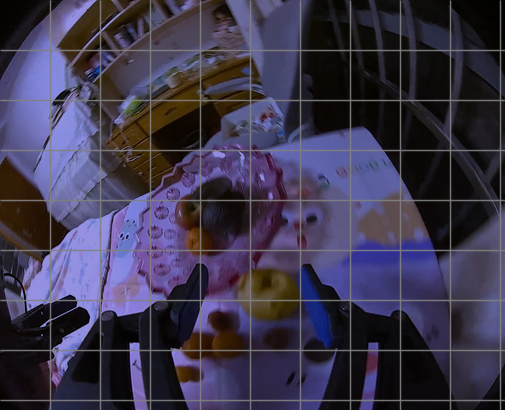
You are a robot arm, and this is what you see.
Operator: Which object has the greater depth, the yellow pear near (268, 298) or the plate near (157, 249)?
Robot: My answer is the plate.
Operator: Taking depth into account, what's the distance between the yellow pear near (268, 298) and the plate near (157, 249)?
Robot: Roughly 21.9 cm in a straight line.
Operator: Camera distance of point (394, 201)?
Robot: About 23.9 cm from the camera.
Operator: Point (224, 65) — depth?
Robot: 78.0 cm.
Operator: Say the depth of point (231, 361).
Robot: Its depth is about 21.0 cm.
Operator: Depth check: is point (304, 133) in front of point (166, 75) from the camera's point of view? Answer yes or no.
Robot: Yes.
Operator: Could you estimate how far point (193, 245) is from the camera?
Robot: 28.6 cm.
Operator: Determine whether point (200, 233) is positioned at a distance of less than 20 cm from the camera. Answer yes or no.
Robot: No.
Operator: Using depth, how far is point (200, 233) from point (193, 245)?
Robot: It's about 2.1 cm.
